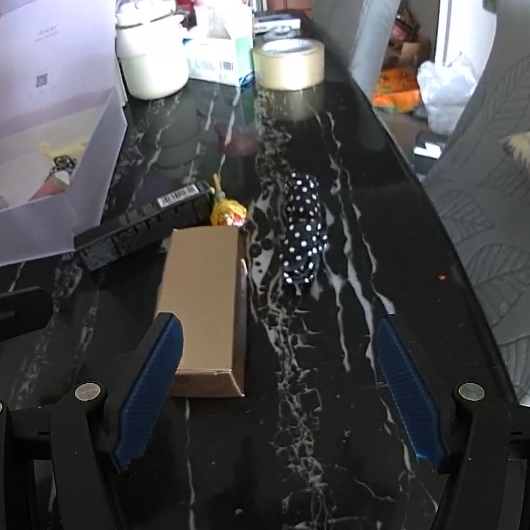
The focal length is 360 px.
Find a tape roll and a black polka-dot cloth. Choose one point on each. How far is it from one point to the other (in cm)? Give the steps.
Tape roll: at (285, 65), depth ≈ 44.9 cm
Black polka-dot cloth: at (305, 238), depth ≈ 23.8 cm
Difference in the image plane ≈ 22.2 cm
Depth difference = 44.9 - 23.8 = 21.1 cm
Total distance = √(difference in the image plane² + depth difference²) = √(22.2² + 21.1²) = 30.6 cm
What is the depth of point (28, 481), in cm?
5.2
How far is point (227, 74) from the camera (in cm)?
49.1
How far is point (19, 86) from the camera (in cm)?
37.9
